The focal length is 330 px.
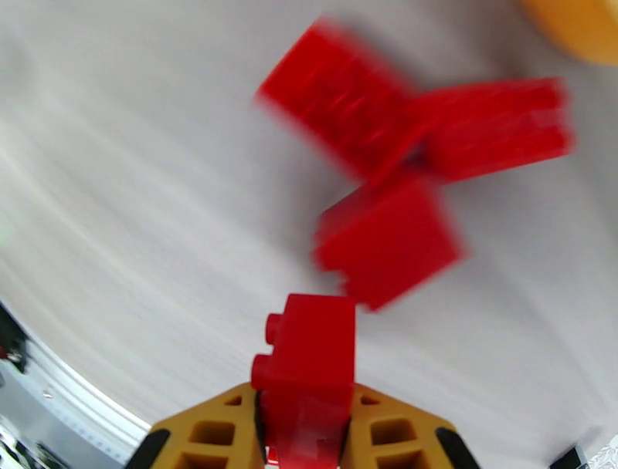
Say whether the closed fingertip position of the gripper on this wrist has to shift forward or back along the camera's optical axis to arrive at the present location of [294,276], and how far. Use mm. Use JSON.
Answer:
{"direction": "forward", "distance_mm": 49}

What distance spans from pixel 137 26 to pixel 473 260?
0.18 meters

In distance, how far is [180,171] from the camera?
0.12m

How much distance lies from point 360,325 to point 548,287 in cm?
10.6

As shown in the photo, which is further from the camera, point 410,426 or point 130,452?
point 130,452

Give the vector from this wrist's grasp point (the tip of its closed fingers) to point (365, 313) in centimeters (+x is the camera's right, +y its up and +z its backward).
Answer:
(2.5, 1.5, -5.4)

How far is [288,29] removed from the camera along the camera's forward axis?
103mm

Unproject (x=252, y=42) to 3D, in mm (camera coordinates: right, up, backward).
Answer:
(-21, 75, -106)

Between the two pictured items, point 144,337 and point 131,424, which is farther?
point 131,424

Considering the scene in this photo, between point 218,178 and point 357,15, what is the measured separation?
0.09 meters

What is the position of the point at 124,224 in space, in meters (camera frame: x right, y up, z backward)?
(-0.085, 0.006, -0.136)

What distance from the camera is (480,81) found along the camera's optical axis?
0.340 feet

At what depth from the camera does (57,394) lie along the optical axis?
0.659 feet

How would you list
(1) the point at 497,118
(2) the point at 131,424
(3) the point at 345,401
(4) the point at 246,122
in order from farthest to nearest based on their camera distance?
(2) the point at 131,424
(4) the point at 246,122
(1) the point at 497,118
(3) the point at 345,401

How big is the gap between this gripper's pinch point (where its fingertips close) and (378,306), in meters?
0.04

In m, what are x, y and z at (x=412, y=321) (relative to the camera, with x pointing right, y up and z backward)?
(0.050, -0.039, -0.144)

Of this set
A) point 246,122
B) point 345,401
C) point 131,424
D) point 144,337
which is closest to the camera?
point 345,401

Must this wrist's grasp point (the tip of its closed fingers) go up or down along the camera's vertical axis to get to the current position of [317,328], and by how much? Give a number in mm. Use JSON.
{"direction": "up", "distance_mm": 27}

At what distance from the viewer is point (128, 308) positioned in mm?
153

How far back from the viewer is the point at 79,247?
0.14 meters

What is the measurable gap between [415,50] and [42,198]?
7.81 inches

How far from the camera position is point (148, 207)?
0.13 metres

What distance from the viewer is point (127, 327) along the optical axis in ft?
0.52

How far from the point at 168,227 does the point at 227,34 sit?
86mm

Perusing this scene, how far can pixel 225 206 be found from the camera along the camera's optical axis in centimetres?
13.0

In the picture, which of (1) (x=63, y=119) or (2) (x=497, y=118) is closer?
(2) (x=497, y=118)

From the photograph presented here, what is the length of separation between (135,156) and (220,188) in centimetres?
4.3
